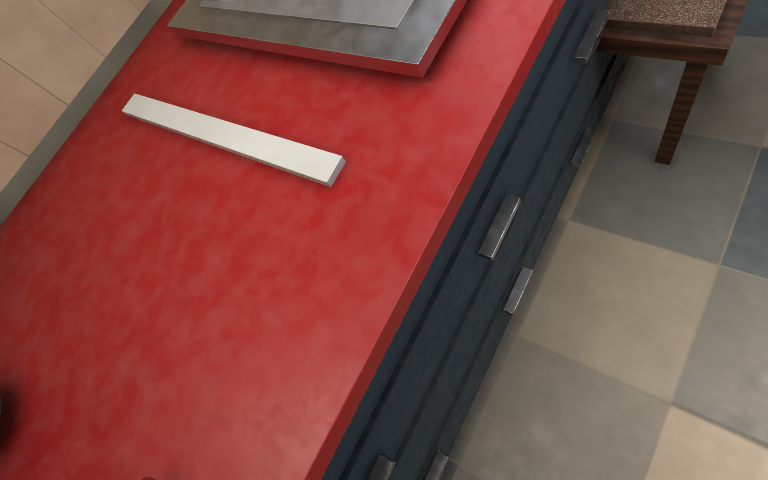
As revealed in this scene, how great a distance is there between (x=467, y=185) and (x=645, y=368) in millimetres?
943

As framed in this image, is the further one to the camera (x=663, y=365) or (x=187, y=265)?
(x=663, y=365)

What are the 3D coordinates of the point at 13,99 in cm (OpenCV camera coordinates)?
(-76.5, -29.0, 90.6)

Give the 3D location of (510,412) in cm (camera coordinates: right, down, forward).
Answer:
(37.2, 50.7, 128.8)

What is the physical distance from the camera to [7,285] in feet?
2.872

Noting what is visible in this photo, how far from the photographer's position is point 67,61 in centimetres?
96.0

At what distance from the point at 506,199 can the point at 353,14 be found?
0.448m

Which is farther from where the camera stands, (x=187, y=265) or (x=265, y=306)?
(x=187, y=265)

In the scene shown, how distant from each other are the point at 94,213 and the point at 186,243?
27.6 centimetres

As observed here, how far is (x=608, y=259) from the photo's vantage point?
4.471 feet

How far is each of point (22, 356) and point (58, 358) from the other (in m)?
0.095

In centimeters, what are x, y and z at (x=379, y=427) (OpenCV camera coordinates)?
(-0.8, 32.0, 74.9)

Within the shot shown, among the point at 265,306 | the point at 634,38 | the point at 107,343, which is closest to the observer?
the point at 265,306

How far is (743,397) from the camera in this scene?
1.116 meters

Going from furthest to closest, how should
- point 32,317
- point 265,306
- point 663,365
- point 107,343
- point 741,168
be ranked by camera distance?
point 741,168 → point 663,365 → point 32,317 → point 107,343 → point 265,306

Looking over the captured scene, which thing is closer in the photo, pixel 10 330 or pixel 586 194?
pixel 10 330

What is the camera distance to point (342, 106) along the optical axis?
0.746m

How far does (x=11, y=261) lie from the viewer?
0.904 metres

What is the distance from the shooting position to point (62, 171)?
97.3 cm

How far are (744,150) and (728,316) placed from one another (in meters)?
0.537

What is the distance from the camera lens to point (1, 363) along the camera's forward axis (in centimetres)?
78.8

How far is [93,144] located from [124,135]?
9.2 centimetres

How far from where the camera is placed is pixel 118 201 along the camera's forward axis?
2.816 feet
